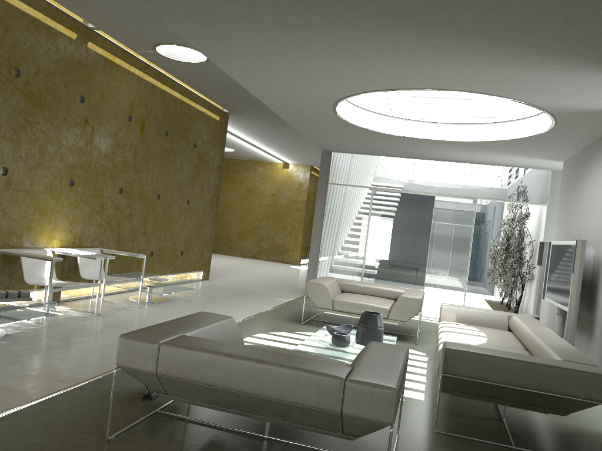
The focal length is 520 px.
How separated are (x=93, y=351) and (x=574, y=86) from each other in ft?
15.1

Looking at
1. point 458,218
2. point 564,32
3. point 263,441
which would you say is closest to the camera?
point 263,441

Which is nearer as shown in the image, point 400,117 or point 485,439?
point 485,439

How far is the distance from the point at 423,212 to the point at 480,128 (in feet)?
7.66

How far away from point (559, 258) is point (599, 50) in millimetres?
3365

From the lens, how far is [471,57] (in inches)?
157

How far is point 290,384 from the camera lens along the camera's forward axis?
2.51 metres

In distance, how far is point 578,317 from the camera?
6.01 meters

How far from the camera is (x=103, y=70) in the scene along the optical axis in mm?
6511

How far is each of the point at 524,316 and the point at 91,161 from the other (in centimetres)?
544

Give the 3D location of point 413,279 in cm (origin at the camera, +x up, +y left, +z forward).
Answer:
(-93, -195, 905)

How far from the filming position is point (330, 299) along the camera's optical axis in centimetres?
665

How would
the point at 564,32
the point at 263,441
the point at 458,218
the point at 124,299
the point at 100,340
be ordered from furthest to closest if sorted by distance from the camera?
the point at 458,218, the point at 124,299, the point at 100,340, the point at 564,32, the point at 263,441

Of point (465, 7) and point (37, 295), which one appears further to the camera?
point (37, 295)

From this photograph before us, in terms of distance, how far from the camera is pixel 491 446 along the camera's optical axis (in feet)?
11.0

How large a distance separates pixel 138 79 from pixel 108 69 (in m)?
0.67

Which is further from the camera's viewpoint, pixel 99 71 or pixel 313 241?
pixel 313 241

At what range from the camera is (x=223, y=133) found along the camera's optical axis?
1018 cm

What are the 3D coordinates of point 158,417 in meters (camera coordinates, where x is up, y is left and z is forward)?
(-1.17, 0.87, 3.17)

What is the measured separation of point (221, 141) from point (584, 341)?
7060mm

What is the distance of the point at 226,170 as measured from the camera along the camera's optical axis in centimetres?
1775

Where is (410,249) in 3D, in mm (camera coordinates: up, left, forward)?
(-425, -1900, 9083)

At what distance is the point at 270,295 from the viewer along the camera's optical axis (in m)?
9.11
